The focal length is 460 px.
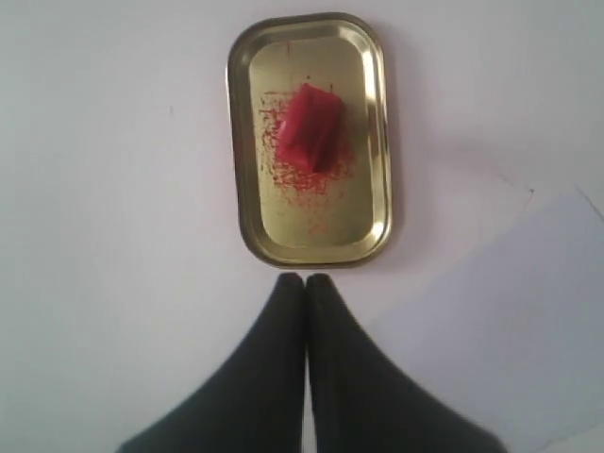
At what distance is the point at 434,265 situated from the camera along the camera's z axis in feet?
0.816

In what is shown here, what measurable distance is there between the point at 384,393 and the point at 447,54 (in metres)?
0.218

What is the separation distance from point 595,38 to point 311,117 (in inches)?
5.83

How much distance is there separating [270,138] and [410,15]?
0.329ft

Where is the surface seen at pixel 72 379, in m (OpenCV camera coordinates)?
(-0.139, 0.106, 0.285)

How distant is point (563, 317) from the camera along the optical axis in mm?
238

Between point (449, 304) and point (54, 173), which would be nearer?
point (449, 304)

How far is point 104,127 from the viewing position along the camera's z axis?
0.286 metres

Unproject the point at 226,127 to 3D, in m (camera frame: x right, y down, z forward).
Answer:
(-0.043, -0.045, 0.271)

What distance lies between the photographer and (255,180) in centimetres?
26.4

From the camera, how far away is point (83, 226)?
0.286 m

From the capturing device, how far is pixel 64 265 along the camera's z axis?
288 mm

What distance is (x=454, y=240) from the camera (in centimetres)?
24.7

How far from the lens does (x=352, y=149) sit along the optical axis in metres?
0.255

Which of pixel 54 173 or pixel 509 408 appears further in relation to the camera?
pixel 54 173

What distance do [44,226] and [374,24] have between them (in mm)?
231

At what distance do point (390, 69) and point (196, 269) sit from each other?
0.516ft

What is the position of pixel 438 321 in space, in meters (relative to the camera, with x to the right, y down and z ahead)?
(0.073, 0.062, 0.248)

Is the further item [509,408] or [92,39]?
[92,39]

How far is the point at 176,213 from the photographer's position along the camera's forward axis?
0.903 ft

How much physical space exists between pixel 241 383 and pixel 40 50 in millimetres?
298
